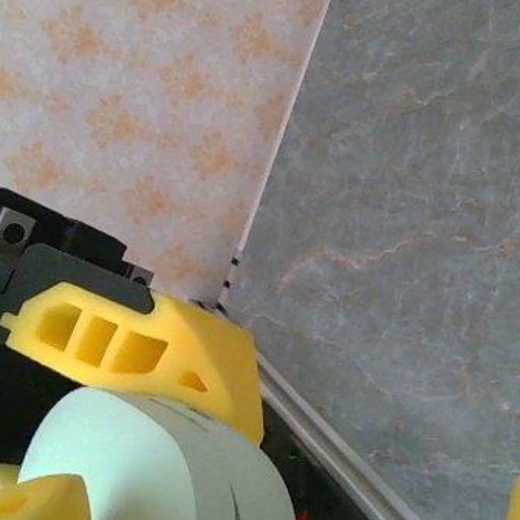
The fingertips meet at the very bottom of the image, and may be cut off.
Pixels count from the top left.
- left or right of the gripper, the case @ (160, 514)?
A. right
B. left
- B
